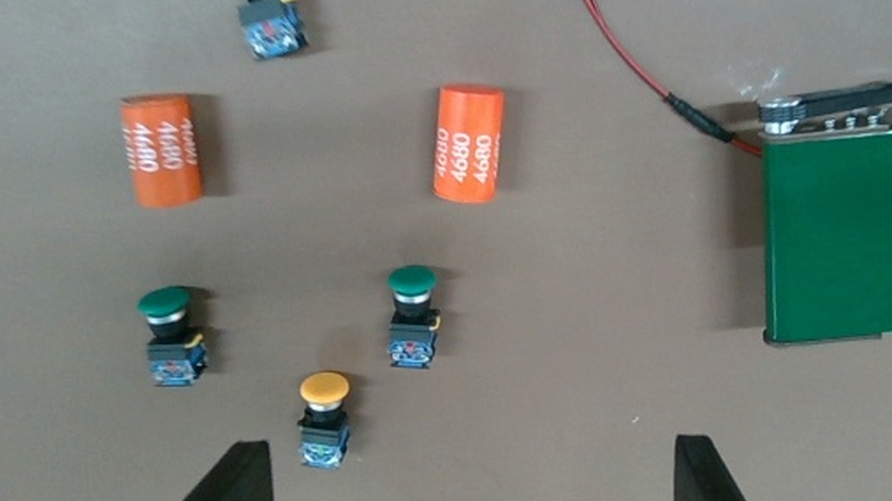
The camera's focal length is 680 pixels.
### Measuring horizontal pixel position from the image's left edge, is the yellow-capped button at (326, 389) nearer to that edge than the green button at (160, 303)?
no

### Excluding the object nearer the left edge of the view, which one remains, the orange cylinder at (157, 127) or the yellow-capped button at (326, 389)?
the yellow-capped button

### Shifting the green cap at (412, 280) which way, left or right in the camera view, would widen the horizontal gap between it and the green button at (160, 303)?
right

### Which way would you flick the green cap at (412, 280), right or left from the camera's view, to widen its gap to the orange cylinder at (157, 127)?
right

